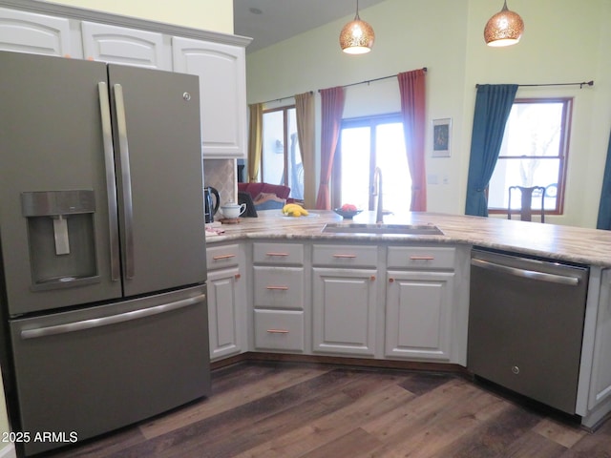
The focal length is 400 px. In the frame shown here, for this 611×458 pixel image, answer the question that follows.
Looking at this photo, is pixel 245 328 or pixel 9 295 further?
pixel 245 328

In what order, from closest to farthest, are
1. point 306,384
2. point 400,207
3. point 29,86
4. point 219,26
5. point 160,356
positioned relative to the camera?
point 29,86
point 160,356
point 306,384
point 219,26
point 400,207

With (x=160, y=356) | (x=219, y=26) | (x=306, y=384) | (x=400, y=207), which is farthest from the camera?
(x=400, y=207)

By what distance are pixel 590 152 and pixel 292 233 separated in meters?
4.49

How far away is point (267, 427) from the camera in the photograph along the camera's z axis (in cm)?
201

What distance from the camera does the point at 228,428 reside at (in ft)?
6.56

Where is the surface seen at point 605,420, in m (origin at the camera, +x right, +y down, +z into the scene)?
(1.55, 0.99, 2.07)

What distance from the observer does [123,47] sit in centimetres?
243

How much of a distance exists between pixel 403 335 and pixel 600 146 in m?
4.22

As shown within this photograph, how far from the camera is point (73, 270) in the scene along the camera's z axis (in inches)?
70.2

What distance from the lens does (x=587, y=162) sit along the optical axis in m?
5.02

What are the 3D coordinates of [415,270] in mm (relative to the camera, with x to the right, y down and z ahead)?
(668, 252, 2430)

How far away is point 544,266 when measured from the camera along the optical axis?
78.1 inches

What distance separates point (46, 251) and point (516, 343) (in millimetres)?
2341

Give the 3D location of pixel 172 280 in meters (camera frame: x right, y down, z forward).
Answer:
(-0.67, 0.26, 2.03)

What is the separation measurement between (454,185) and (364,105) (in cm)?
191

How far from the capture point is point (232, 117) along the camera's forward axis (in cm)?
279

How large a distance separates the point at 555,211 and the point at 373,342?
13.2 feet

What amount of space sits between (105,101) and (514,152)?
5.08 metres

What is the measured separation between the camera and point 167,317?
6.70 feet

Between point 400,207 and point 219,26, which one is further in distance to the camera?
point 400,207

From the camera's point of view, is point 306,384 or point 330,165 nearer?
point 306,384

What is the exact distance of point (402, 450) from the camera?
184 cm
